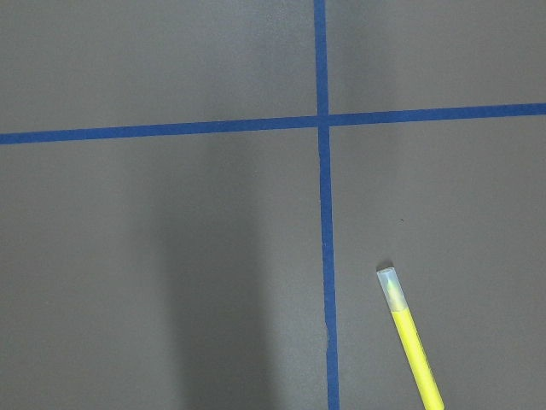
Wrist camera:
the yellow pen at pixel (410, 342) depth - 343mm
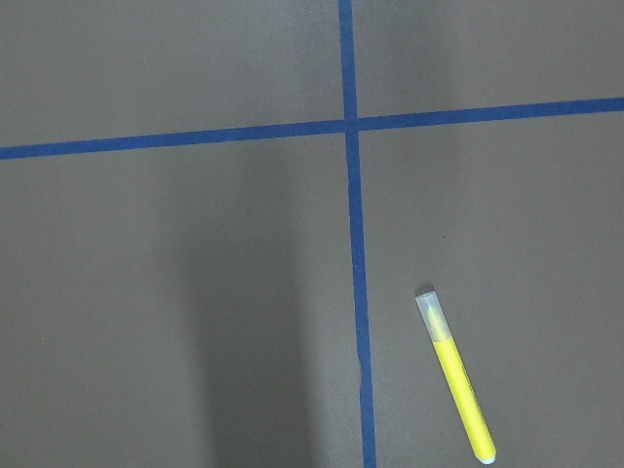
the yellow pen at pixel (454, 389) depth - 342mm
